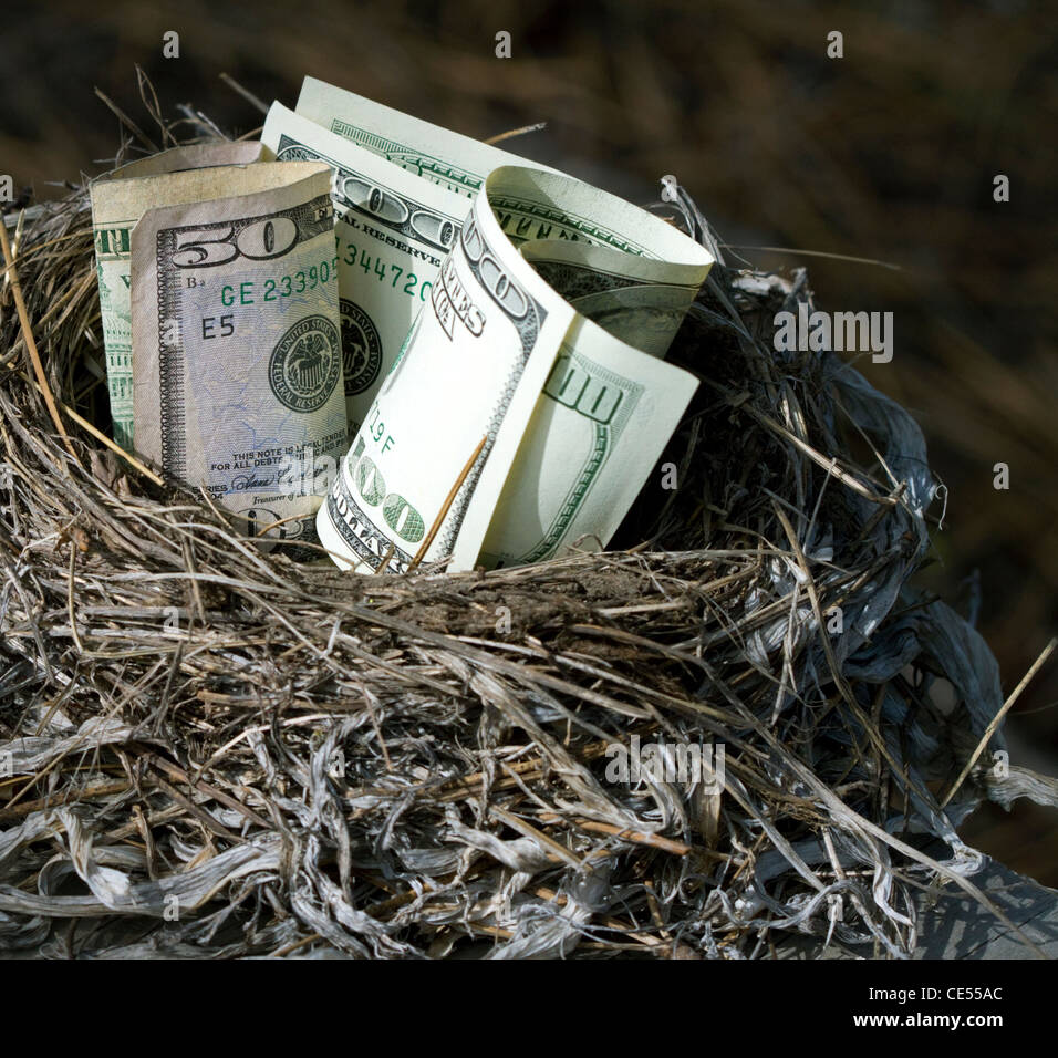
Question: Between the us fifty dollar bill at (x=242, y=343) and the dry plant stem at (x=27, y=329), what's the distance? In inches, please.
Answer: Roughly 1.6 inches in a straight line.

